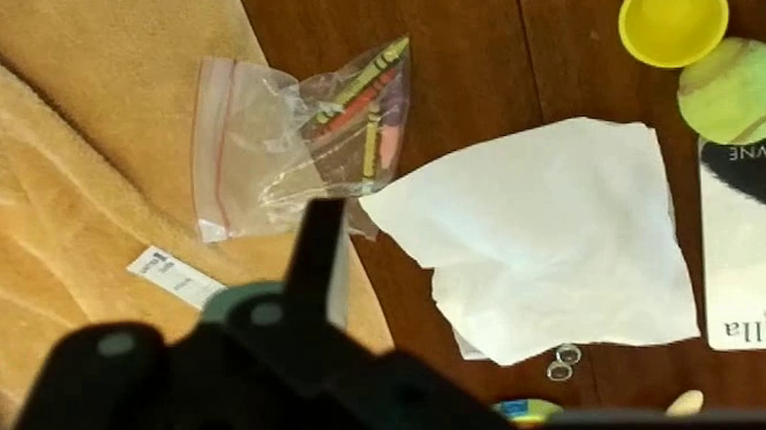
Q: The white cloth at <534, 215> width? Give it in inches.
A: 6.6 in wide.
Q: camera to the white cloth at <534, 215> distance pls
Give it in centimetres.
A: Around 57.4 cm.
